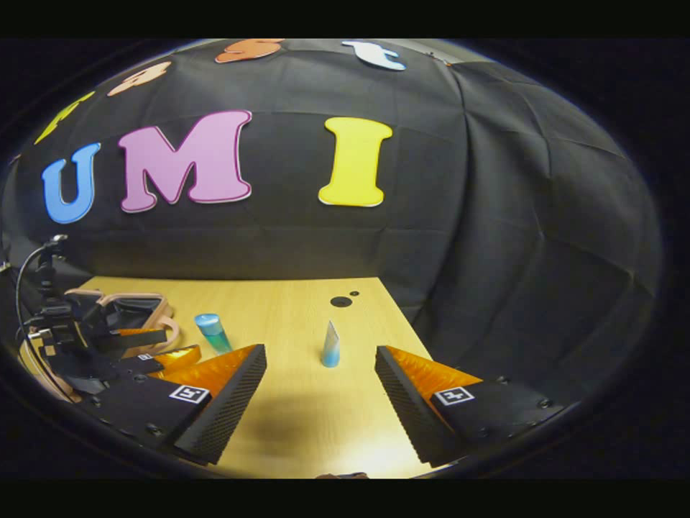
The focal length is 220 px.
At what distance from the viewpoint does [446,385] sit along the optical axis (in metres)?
0.080

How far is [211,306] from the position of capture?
457 millimetres

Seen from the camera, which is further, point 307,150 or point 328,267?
point 328,267

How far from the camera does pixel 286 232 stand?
517 mm

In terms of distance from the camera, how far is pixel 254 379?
4.05 inches

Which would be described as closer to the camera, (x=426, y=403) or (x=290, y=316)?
(x=426, y=403)

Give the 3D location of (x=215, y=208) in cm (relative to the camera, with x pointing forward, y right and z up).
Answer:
(42.8, -29.4, 14.2)

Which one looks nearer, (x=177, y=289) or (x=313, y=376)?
(x=313, y=376)

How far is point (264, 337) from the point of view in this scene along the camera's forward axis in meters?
0.385

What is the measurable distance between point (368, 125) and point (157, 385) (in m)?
0.562

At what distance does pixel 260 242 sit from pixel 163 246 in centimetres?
29.3

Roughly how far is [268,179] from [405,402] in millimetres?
486

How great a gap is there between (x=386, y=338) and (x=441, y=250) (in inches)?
15.82

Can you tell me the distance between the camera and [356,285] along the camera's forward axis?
0.612 meters

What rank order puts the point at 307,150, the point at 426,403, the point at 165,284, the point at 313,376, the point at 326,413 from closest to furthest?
the point at 426,403, the point at 326,413, the point at 313,376, the point at 307,150, the point at 165,284

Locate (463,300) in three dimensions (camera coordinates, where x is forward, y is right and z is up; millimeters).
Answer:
(653, 419, -149)

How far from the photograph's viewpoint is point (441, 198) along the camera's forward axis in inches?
21.67

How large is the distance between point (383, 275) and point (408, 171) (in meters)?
0.359

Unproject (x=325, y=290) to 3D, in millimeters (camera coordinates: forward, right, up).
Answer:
(576, -50, -94)

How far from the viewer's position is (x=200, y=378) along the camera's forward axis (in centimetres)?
7.5

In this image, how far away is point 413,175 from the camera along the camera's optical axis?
0.496 metres

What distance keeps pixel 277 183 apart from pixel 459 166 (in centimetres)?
50.6

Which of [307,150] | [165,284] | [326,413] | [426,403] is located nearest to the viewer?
[426,403]
